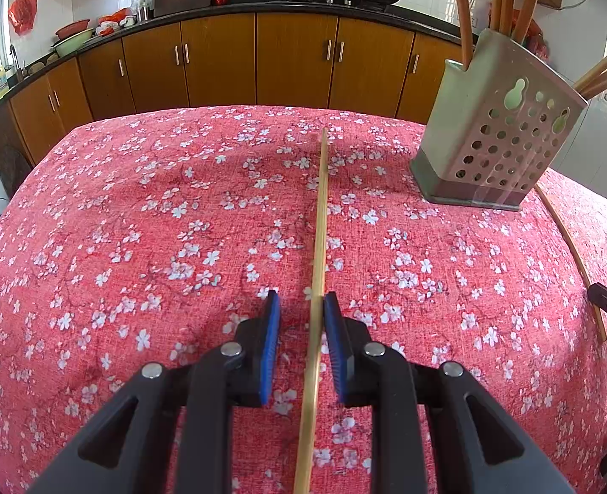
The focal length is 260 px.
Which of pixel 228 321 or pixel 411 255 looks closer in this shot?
pixel 228 321

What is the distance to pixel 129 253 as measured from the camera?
0.463 ft

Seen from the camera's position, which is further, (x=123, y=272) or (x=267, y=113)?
(x=267, y=113)

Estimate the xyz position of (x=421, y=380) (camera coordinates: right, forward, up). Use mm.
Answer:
(38, 70, -43)

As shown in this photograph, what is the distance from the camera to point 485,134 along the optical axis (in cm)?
14.1

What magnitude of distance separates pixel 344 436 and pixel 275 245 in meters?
0.112

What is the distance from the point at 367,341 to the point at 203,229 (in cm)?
12.2

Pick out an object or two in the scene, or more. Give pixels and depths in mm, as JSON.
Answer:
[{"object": "beige holder", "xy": [497, 129], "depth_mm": 135}, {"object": "red tablecloth", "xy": [132, 236], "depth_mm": 149}]

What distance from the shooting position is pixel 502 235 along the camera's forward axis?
0.178 m

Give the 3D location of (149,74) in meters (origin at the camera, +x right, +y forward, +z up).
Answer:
(-0.853, 1.020, 0.941)

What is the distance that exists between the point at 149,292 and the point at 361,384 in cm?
12.1

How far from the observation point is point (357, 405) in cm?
6.8

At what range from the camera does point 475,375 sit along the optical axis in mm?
111

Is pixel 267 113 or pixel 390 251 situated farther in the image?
pixel 267 113

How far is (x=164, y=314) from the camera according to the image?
12.2cm

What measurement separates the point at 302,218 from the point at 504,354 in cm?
16.3

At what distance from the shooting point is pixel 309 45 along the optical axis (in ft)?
3.194

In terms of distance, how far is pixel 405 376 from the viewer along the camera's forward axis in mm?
65
